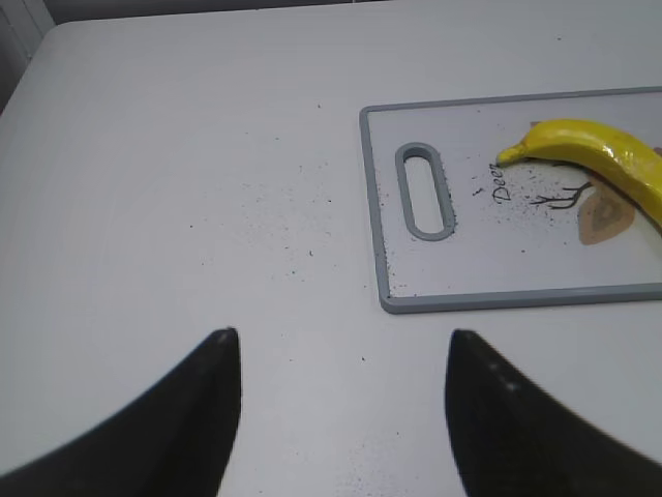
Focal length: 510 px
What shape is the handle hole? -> It is a long, narrow slot with rounded ends.
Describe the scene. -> A white tabletop with small dark specks holds a pale cutting board with a grey rim, on the right. A yellow banana lies on the board, over a printed design. Two dark, blurry gripper fingers show at the bottom of the view.
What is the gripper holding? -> Nothing; it's empty.
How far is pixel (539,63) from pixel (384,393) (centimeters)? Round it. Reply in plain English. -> The vector from pixel (539,63) to pixel (384,393) has a length of 40 cm.
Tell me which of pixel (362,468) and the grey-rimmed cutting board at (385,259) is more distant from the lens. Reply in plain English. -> In terms of distance to the camera, between pixel (362,468) and the grey-rimmed cutting board at (385,259) the larger belongs to the grey-rimmed cutting board at (385,259).
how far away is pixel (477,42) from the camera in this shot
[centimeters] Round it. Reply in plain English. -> The depth at pixel (477,42) is 57 cm.
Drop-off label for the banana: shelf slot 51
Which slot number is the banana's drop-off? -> The banana should go in shelf slot 51.
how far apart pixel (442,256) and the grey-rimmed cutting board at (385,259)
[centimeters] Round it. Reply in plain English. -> From pixel (442,256) to the grey-rimmed cutting board at (385,259) it is 4 cm.
